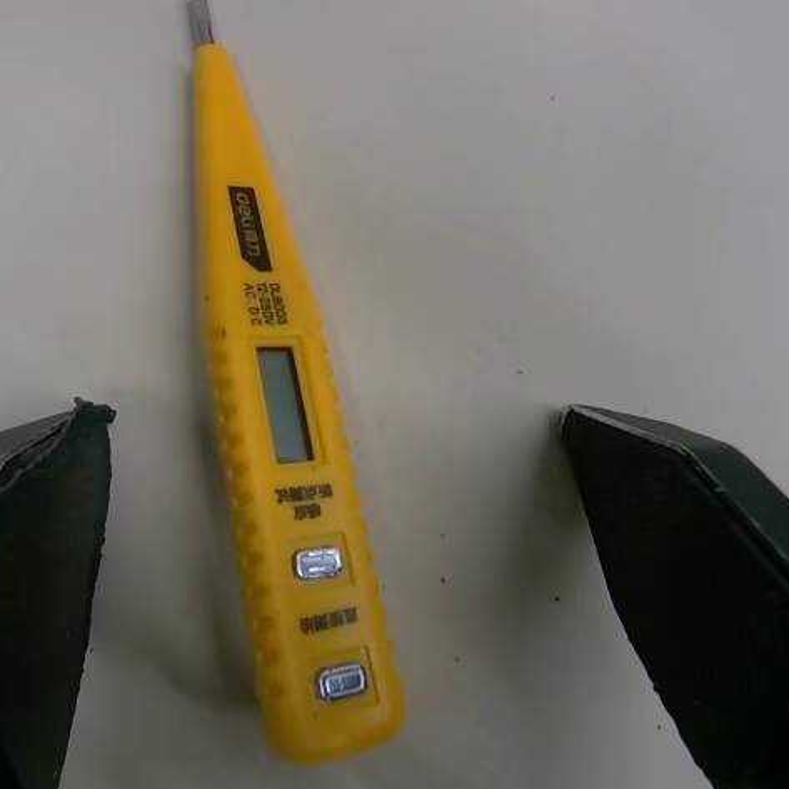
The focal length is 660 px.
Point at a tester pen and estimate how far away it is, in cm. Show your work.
Pixel: (274, 384)
Opposite edges: (214, 389), (329, 366)
Size in pixels = √((329 − 214)² + (389 − 366)²) = 117 px
True size ≈ 1.7 cm
Depth = focal length × true size ÷ size in pixels = 660 × 1.7 ÷ 117 = 9.6 cm
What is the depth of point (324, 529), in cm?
8.6
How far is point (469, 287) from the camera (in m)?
0.105
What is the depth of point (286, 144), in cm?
10.7
